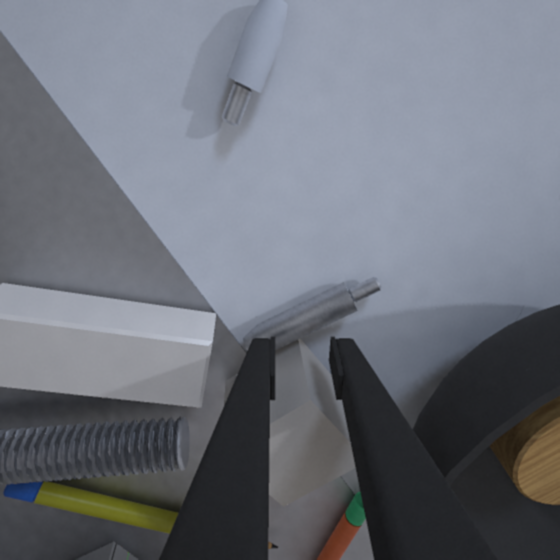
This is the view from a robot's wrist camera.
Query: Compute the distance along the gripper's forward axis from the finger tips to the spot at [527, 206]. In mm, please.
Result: 24 mm
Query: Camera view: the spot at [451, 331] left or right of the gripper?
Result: Right
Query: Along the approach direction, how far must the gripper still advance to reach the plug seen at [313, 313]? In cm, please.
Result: 0.9 cm
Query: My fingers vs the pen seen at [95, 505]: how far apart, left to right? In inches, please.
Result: 3.5 in left
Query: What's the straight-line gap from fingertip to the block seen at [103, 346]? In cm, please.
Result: 6.4 cm
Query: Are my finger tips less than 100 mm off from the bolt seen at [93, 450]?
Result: Yes
